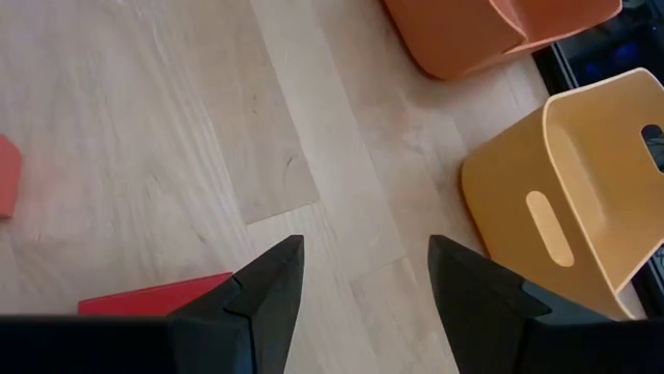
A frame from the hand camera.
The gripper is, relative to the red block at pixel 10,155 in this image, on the right.
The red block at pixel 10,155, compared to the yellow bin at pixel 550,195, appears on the left side in the image.
